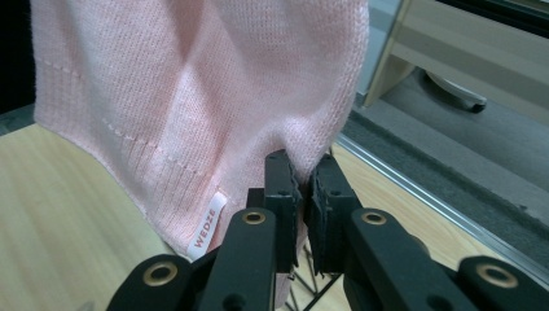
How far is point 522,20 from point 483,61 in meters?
0.426

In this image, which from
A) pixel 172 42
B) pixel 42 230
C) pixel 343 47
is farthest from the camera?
pixel 42 230

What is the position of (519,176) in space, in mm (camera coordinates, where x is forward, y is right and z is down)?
(1258, 1108, 97)

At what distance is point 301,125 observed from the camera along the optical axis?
101mm

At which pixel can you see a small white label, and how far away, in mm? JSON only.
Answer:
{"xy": [209, 227], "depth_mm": 174}

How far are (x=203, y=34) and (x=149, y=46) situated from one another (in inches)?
1.15

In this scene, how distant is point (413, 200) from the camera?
1.381 ft

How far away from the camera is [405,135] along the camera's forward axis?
139.2 centimetres

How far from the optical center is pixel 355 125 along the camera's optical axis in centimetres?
141.7

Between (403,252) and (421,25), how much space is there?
53.24 inches

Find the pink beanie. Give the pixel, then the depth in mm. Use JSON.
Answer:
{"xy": [194, 97], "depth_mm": 151}

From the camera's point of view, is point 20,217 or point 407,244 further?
point 20,217

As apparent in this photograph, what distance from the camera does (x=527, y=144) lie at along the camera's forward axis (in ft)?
4.621

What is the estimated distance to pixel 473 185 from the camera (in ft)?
3.959

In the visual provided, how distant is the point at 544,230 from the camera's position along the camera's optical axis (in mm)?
1088

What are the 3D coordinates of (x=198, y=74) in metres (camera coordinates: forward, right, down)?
(0.147, -0.039, -0.042)

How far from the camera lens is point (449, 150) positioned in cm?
133.8

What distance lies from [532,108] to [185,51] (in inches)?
52.35

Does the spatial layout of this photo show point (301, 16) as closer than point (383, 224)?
No
